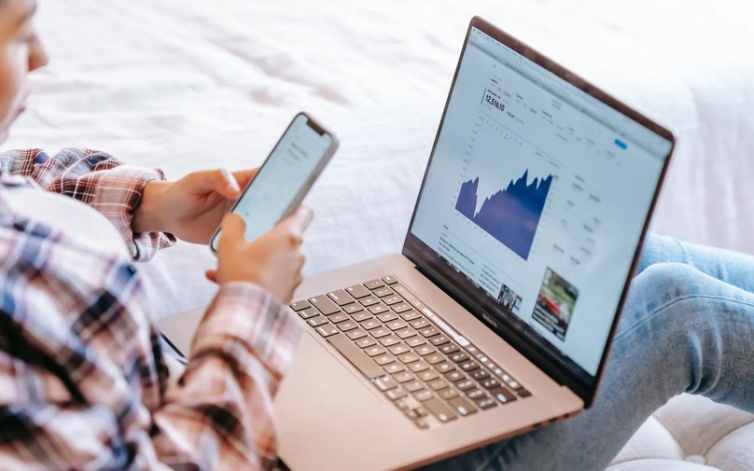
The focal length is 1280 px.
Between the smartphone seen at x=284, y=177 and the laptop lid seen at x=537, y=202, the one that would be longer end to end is the laptop lid.
